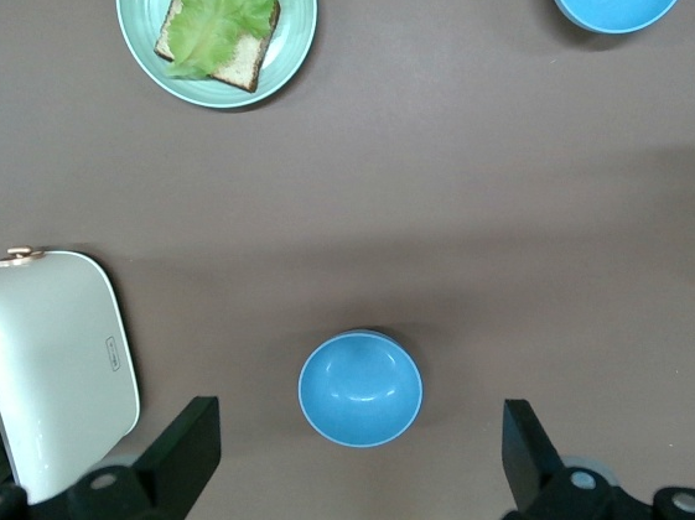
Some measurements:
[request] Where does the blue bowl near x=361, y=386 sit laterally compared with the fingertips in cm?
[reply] left 2.9cm
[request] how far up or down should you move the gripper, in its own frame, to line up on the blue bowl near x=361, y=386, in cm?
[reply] down 15.8cm
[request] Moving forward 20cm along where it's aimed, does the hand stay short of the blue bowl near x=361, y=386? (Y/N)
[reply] Y
